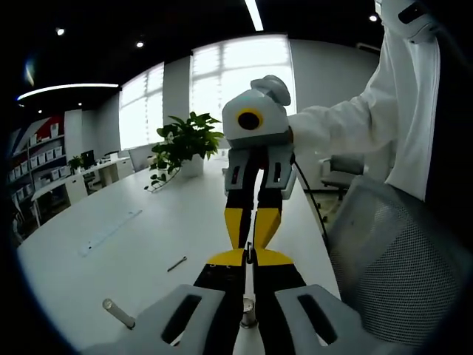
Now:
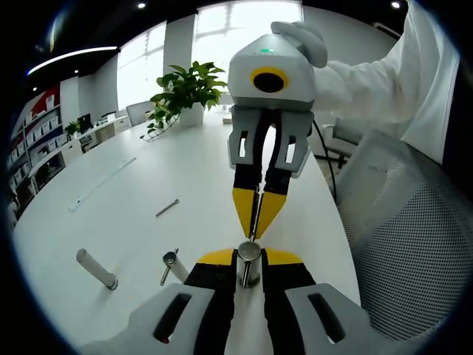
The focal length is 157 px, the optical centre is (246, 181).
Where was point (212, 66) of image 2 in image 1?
[208, 117]
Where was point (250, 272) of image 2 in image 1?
[249, 316]
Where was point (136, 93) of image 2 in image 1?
[137, 135]
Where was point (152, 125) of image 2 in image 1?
[155, 176]
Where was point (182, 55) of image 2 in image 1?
[181, 98]
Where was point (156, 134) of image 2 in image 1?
[159, 185]
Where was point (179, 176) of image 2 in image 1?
[185, 232]
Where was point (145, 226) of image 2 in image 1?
[158, 279]
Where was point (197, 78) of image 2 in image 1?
[195, 127]
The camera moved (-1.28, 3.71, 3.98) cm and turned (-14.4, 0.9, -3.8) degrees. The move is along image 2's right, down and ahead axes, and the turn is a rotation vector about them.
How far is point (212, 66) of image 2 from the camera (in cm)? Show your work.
In image 1: (208, 117)
Lens distortion: too large to triangulate
Estimated depth ≈ 60.4 cm
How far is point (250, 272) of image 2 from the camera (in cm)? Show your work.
In image 1: (249, 316)
Lens distortion: too large to triangulate
Estimated depth ≈ 12.5 cm
